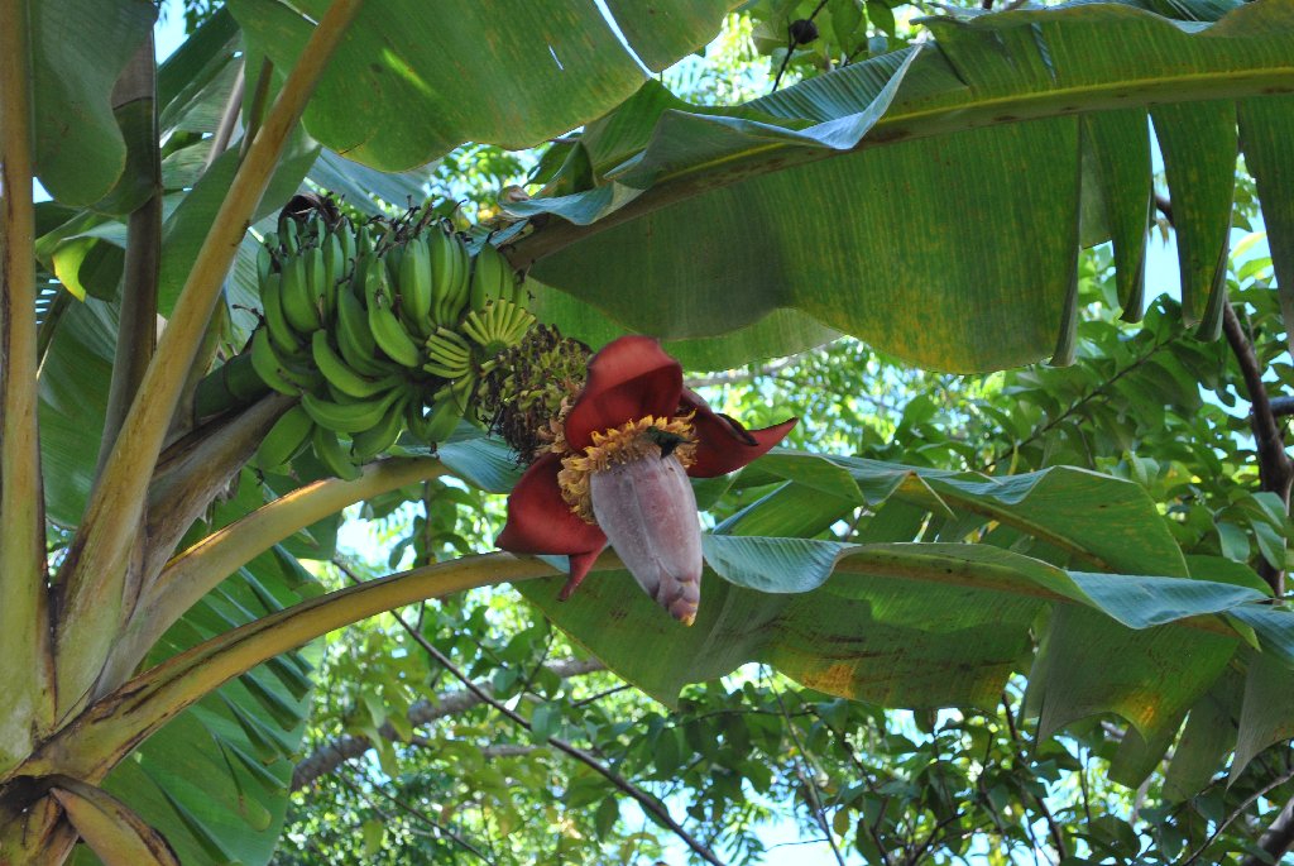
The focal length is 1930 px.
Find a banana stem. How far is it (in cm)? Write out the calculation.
Pixel: (249, 651)
Edge pixels: (20, 770), (610, 558)
Span in the image = sqrt((610 - 20)**2 + (770 - 558)**2) = 627 px
Actual span ~ 77.5 cm
Distance = focal length * actual span / span in the image = 1930 * 77.5 / 627 = 238.6 cm
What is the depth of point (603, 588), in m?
2.923
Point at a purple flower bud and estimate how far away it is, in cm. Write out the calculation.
Pixel: (653, 529)
Edge pixels: (627, 463), (691, 623)
Span in the image = sqrt((691 - 627)**2 + (623 - 463)**2) = 172 px
Actual span ~ 19.3 cm
Distance = focal length * actual span / span in the image = 1930 * 19.3 / 172 = 216.6 cm
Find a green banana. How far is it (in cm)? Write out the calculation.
Pixel: (416, 286)
Edge pixels: (415, 238), (420, 335)
Span in the image = sqrt((420 - 415)**2 + (335 - 238)**2) = 97 px
Actual span ~ 12.4 cm
Distance = focal length * actual span / span in the image = 1930 * 12.4 / 97 = 246.7 cm
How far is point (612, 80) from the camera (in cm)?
265.1
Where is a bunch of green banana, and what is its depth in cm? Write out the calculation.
Pixel: (377, 334)
Edge pixels: (258, 453), (501, 257)
Span in the image = sqrt((501 - 258)**2 + (453 - 257)**2) = 312 px
Actual span ~ 41.0 cm
Distance = focal length * actual span / span in the image = 1930 * 41.0 / 312 = 253.6 cm
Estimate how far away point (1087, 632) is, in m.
2.928
